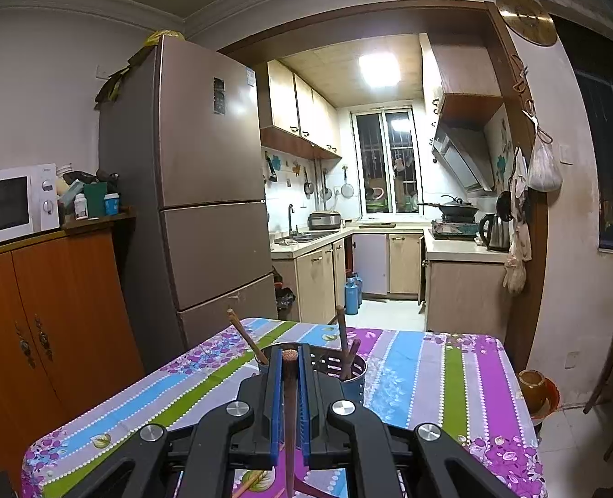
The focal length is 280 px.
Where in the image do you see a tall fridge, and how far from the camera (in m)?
(197, 188), 0.936 m

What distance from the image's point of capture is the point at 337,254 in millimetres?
2505

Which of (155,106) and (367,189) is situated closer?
(155,106)

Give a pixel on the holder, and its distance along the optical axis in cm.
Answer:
[357, 373], 31.4 cm

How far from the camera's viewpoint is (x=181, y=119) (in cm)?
85.3

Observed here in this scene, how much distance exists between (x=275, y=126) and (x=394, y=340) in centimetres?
170.7

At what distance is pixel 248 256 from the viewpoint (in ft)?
3.894

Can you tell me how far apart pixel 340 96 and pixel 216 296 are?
9.160 ft

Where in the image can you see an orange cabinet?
[37, 314]

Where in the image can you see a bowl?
(538, 390)

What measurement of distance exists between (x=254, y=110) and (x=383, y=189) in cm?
249.1

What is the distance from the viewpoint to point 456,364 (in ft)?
1.634

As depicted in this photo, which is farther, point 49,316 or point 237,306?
point 237,306

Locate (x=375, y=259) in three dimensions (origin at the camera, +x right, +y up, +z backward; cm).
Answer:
(74.1, -9.9, -296.9)

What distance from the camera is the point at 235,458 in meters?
0.056

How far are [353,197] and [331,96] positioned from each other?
1263mm

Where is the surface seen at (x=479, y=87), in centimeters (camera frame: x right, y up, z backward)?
(95.3, 90.9, -114.0)

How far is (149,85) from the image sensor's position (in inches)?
31.06

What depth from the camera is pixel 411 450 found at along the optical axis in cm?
5.7

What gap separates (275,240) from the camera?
2309 mm

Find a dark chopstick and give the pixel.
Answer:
[290, 424]

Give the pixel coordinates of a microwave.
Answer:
[0,205]

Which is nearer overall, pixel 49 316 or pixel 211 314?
pixel 49 316
